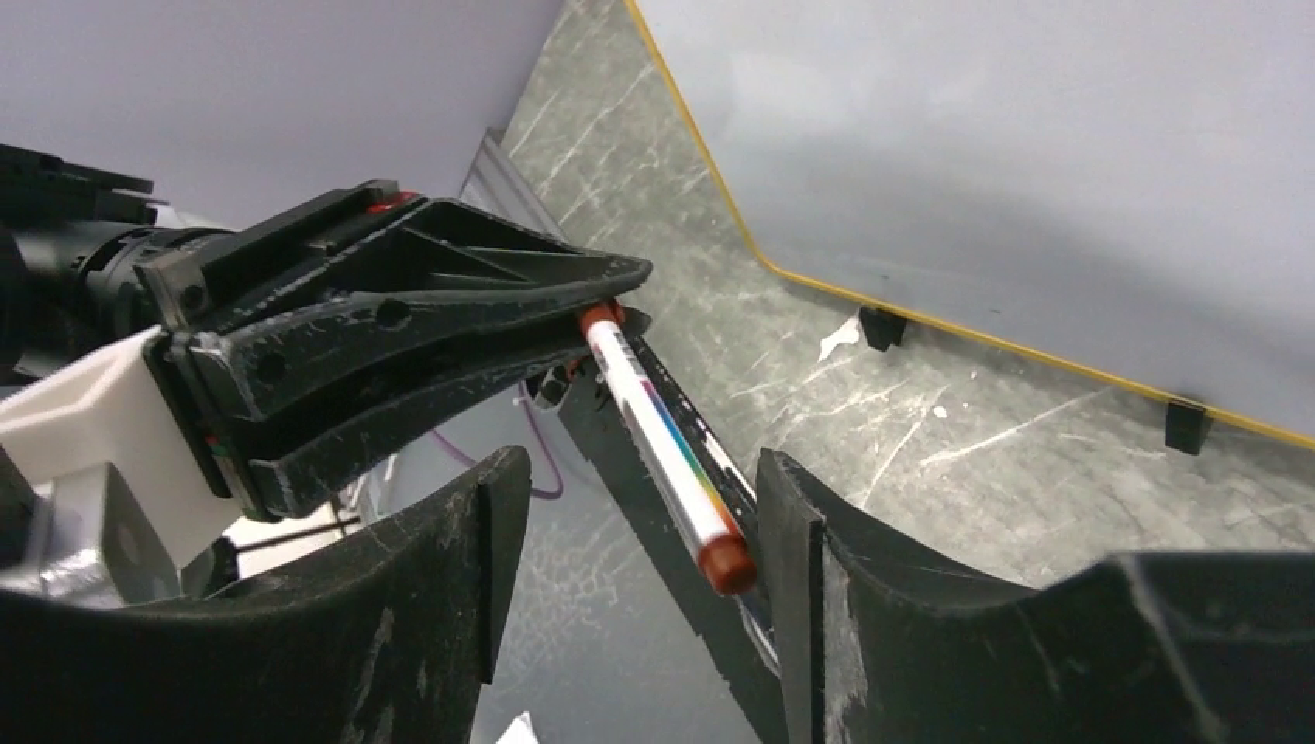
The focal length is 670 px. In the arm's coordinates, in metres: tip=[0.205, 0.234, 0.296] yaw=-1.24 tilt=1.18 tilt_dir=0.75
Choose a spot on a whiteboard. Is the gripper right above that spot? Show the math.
Whiteboard: pixel (1021, 169)
Where the gripper would land: (653, 453)
Gap right in the image ~ 0.032 m
Gap up in the image ~ 0.108 m
Image right, in the arm's axes = (cos(yaw), sin(yaw)) = (cos(-1.24), sin(-1.24)) = (0.325, -0.946)
Image up, in the arm's axes = (-sin(yaw), cos(yaw)) = (0.946, 0.325)
Move = gap right * image right + gap up * image up = 0.032 * (0.325, -0.946) + 0.108 * (0.946, 0.325) = (0.113, 0.005) m
Goal = tip + move = (0.205, 0.234) + (0.113, 0.005) = (0.318, 0.239) m
Length of the move = sqrt(0.113**2 + 0.005**2) = 0.113 m
Lined up (within 0.02 m)? 0.113 >= 0.02, so no
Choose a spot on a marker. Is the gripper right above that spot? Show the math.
Marker: pixel (700, 515)
Where the gripper would land: (653, 453)
Gap right in the image ~ 0.019 m
Gap up in the image ~ -0.012 m
Image right, in the arm's axes = (cos(yaw), sin(yaw)) = (cos(-1.24), sin(-1.24)) = (0.325, -0.946)
Image up, in the arm's axes = (-sin(yaw), cos(yaw)) = (0.946, 0.325)
Move = gap right * image right + gap up * image up = 0.019 * (0.325, -0.946) + (-0.012) * (0.946, 0.325) = (-0.005, -0.022) m
Goal = tip + move = (0.205, 0.234) + (-0.005, -0.022) = (0.200, 0.212) m
Length of the move = sqrt((-0.005)**2 + (-0.022)**2) = 0.023 m
Lined up (within 0.02 m)? 0.023 >= 0.02, so no
